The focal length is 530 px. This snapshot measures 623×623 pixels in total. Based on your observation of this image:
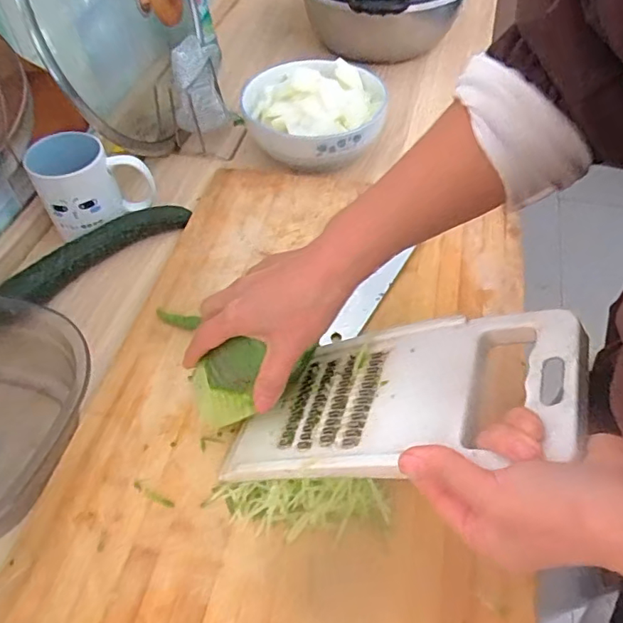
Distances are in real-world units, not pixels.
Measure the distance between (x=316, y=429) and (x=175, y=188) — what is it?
42.3 centimetres

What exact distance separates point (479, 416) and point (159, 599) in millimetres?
245

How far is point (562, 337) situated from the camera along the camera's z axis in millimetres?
283

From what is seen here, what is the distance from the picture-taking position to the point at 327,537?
1.219 ft

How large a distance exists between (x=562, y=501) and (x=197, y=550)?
0.258 meters

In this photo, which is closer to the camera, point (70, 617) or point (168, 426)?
point (70, 617)

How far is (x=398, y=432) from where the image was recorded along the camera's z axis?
301mm

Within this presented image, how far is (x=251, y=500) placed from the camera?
38.2cm

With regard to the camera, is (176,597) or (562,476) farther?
(176,597)

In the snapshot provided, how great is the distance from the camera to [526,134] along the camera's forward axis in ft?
0.887

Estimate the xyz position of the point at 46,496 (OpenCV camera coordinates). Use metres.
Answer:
(-0.202, 0.141, 0.400)

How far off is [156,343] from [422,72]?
23.65 inches

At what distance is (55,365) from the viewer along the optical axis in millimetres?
467

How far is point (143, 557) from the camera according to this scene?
36.8 centimetres

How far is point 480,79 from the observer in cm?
27.8

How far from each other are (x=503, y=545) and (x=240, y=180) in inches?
19.89

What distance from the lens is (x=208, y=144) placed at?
0.683 m

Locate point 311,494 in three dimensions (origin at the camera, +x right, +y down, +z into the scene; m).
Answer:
(0.000, 0.130, 0.372)

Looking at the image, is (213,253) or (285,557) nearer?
(285,557)

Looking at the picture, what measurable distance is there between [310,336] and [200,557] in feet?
0.585

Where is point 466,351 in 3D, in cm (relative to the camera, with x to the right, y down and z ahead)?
(9.2, 2.4, 31.4)

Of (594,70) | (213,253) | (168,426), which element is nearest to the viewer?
(594,70)

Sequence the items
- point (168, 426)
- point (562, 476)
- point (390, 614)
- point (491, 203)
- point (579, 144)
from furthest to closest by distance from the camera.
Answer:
point (168, 426), point (390, 614), point (491, 203), point (579, 144), point (562, 476)
